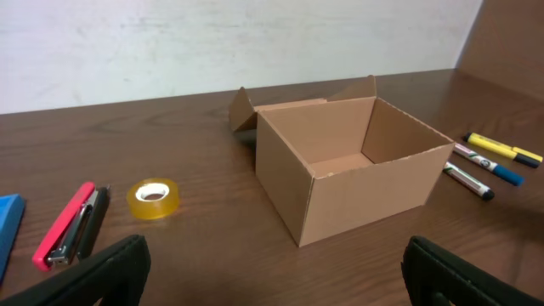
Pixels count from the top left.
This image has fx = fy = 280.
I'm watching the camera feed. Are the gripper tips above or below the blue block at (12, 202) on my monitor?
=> Below
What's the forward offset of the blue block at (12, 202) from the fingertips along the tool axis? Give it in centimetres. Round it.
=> 17cm
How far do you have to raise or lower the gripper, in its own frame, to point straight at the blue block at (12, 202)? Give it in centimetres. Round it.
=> 10cm down
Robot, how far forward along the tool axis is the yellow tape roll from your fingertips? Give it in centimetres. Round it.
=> 18cm
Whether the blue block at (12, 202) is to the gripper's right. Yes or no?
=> No
